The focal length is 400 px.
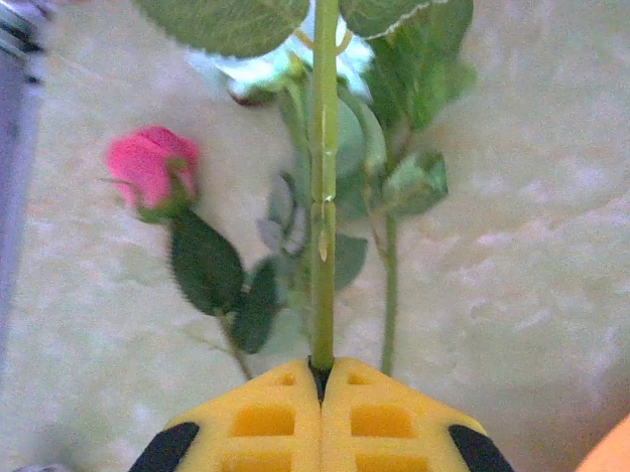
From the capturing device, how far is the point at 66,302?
29.2cm

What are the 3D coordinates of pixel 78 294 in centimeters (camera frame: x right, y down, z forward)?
(-17.4, 4.3, 28.9)

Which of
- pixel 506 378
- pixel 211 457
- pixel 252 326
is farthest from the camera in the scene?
pixel 252 326

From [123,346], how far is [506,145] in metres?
0.275

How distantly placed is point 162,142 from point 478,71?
0.630 ft

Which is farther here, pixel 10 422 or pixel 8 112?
pixel 8 112

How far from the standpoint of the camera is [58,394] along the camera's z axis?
0.932 ft

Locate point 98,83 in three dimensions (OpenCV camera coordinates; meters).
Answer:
(-0.169, -0.120, 0.307)

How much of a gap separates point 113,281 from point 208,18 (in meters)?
0.248

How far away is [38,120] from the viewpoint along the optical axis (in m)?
0.322

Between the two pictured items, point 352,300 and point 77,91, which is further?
point 77,91

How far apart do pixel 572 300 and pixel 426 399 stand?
0.550ft

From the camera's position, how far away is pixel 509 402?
0.661ft

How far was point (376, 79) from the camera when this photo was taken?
8.24 inches

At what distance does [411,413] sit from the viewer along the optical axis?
6.8cm

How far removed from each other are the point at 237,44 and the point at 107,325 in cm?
25.7

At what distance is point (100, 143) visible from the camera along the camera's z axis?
0.299 meters

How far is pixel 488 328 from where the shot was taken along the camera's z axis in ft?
0.683

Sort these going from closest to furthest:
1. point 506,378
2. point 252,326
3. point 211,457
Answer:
point 211,457, point 506,378, point 252,326

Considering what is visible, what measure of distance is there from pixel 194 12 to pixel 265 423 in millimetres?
81

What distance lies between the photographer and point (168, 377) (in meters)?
0.260

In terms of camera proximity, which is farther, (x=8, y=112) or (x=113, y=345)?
(x=8, y=112)

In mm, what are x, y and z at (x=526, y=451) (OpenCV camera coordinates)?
(106, 108, 197)
